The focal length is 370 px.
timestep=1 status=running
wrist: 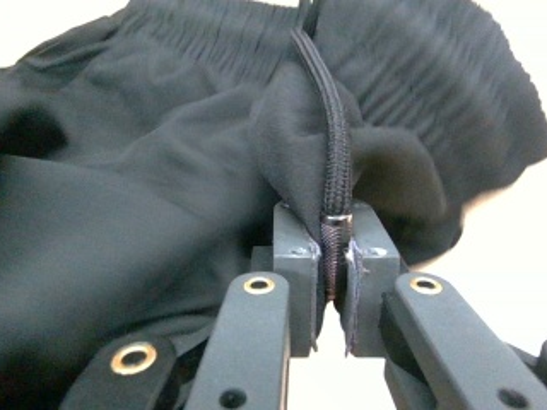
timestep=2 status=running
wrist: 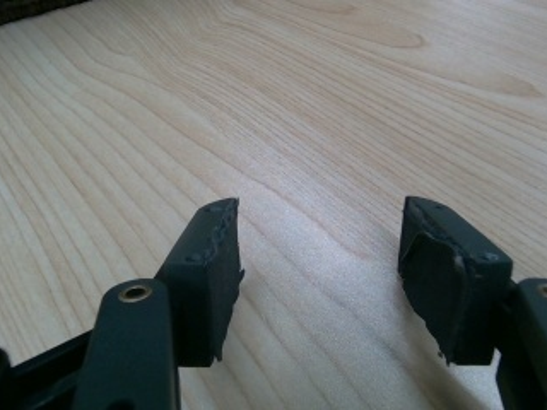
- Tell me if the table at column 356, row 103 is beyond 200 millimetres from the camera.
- no
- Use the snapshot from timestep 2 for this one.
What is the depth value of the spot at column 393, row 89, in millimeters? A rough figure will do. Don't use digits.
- one hundred forty-eight millimetres
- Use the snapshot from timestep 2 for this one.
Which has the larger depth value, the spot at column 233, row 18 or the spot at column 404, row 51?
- the spot at column 233, row 18
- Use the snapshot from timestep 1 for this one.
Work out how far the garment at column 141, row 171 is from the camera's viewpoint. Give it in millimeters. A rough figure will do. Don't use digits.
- one hundred eighty-one millimetres
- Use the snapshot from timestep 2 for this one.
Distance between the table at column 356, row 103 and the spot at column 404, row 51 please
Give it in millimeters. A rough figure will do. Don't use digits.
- thirty-seven millimetres
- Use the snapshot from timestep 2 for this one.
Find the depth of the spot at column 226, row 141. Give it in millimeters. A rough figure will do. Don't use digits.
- one hundred forty-seven millimetres
